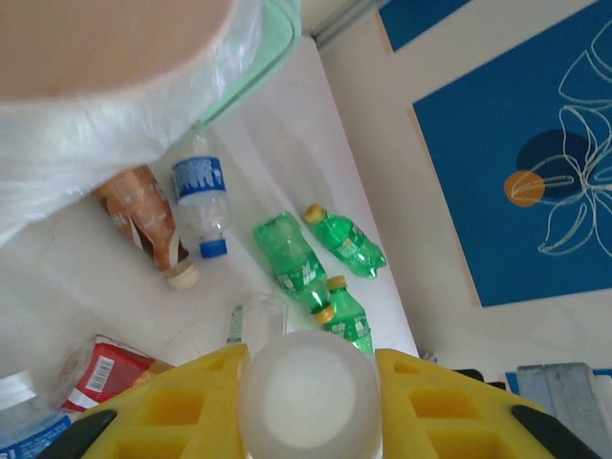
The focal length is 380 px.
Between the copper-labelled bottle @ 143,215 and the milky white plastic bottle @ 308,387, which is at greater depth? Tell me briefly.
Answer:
The copper-labelled bottle is more distant.
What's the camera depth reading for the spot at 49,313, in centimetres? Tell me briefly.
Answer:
About 32.7 cm from the camera.
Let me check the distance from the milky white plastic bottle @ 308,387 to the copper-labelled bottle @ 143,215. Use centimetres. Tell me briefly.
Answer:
32.9 cm
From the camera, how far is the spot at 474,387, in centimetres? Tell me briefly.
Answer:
7.1 cm from the camera.
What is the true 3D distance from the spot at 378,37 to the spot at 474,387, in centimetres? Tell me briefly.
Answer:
Roughly 82.0 cm.
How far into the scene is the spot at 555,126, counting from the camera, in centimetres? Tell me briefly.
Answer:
59.7 cm.
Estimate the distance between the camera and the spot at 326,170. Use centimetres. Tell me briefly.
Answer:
That's 68.9 cm.
